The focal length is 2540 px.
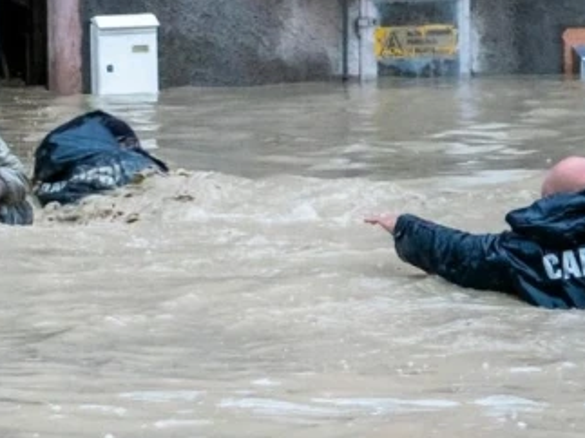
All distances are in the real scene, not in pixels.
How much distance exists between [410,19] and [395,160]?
3.93 metres

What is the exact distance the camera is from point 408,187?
10767 mm

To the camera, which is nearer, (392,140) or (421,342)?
(421,342)

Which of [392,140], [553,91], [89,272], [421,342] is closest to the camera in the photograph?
[421,342]

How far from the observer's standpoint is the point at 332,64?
1556 cm

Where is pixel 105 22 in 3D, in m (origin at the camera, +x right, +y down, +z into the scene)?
(-1.09, -1.15, 14.88)

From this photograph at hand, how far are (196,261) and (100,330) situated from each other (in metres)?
1.39

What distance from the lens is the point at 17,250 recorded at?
927 cm

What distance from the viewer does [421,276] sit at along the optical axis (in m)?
8.64

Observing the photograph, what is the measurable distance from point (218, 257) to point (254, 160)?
281cm

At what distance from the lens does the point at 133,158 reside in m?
10.7

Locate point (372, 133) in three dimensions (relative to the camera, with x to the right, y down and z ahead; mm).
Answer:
(406, -438, 12956)

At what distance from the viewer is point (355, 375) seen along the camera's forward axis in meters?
6.92

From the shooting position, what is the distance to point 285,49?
15.4m

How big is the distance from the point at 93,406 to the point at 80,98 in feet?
28.0

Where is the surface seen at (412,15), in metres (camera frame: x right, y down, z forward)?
(0.74, -1.26, 15.65)

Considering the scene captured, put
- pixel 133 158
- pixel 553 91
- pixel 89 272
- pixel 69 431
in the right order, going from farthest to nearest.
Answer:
pixel 553 91 → pixel 133 158 → pixel 89 272 → pixel 69 431

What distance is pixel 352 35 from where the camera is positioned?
15.5 meters

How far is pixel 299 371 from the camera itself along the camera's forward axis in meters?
6.99

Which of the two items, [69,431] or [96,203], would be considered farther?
[96,203]

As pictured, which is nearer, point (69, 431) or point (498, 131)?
point (69, 431)

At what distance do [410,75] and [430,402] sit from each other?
928cm

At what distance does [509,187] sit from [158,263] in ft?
7.38
